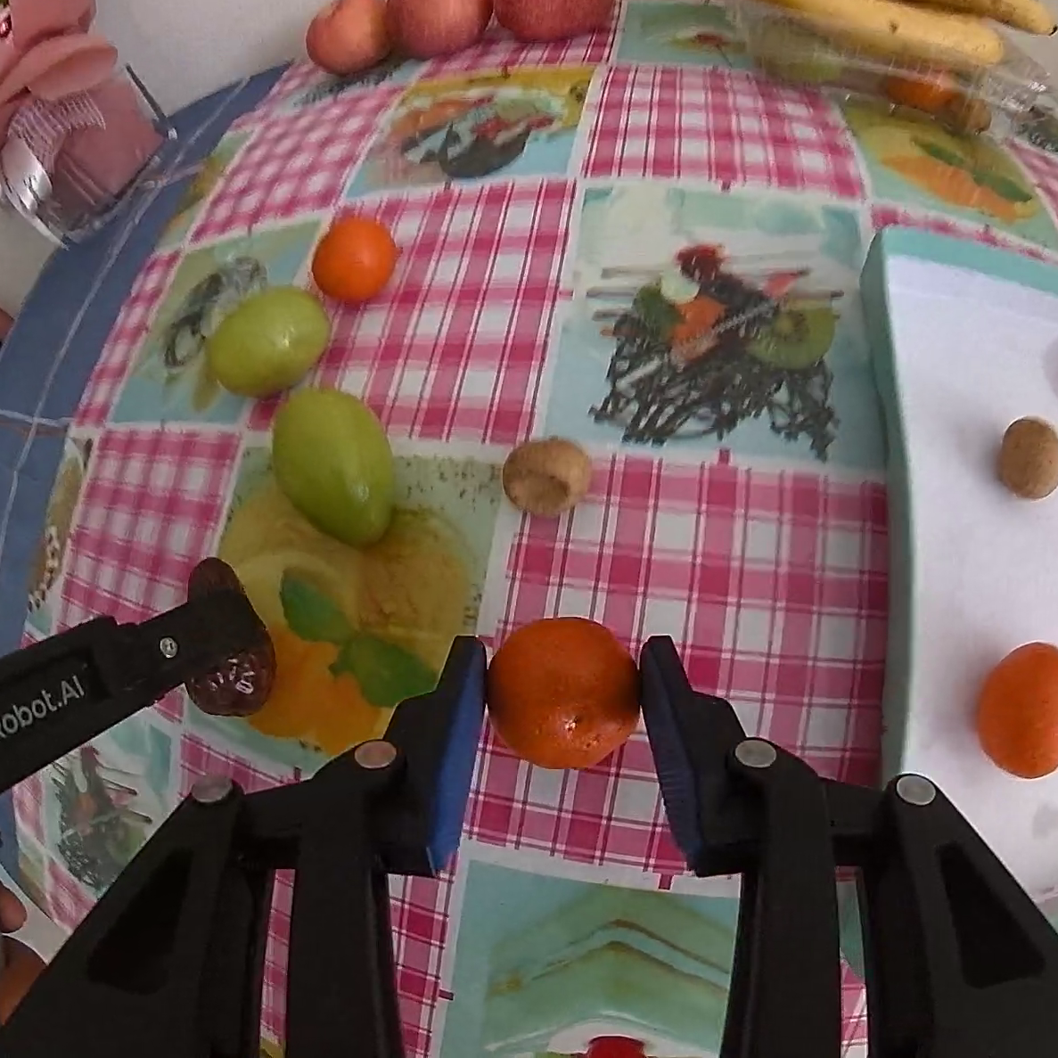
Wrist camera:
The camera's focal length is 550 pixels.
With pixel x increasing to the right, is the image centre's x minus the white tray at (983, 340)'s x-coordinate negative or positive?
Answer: negative
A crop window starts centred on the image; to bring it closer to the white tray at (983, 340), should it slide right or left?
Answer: right
